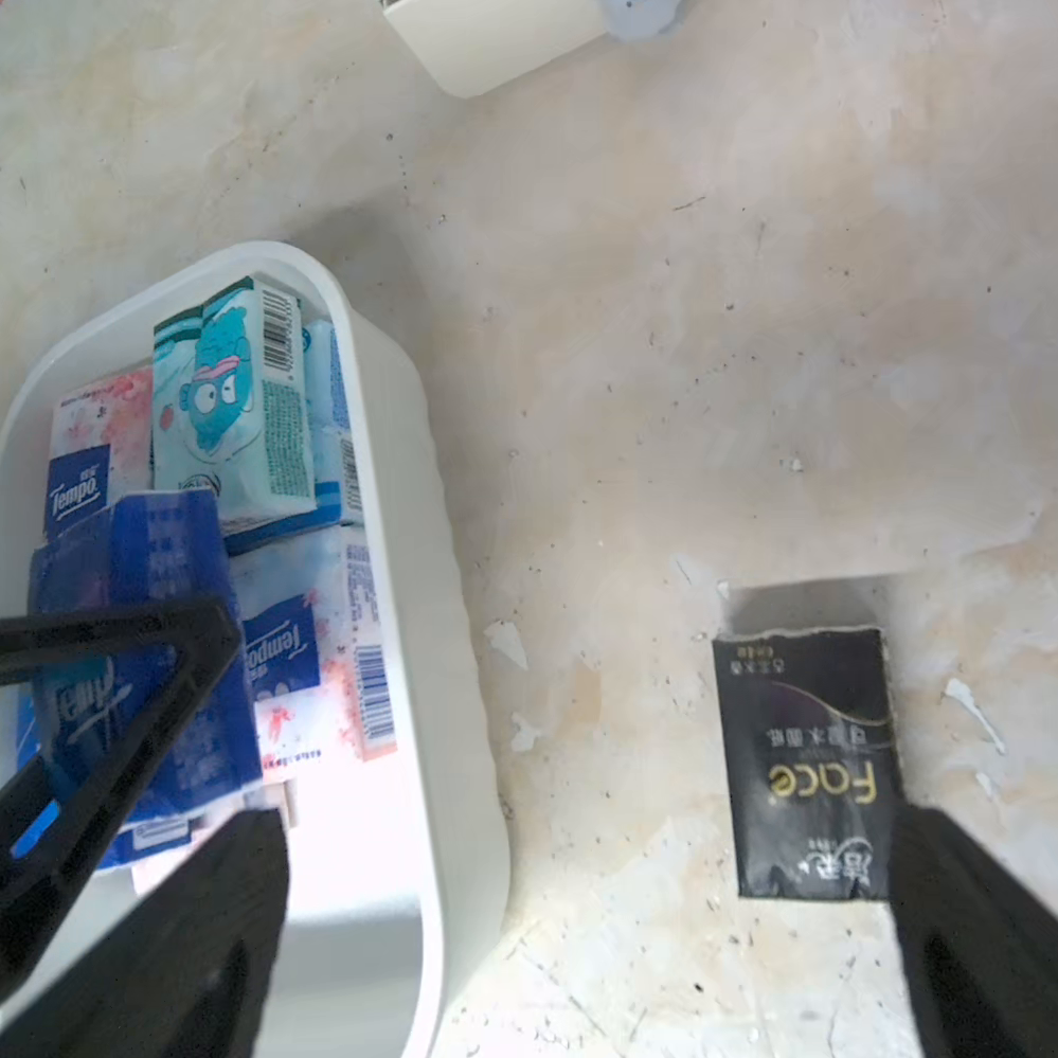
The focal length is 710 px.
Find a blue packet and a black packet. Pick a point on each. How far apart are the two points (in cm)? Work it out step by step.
Blue packet: at (163, 541), depth ≈ 20.4 cm
Black packet: at (805, 713), depth ≈ 19.0 cm
Gap across the image ≈ 18.4 cm
Depth gap = 20.4 − 19.0 = 1.4 cm
Distance = √(gap across the image² + depth gap²) = √(18.4² + 1.4²) = 18.5 cm
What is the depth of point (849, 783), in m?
0.184
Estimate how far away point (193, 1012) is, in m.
0.078
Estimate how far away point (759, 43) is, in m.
0.257
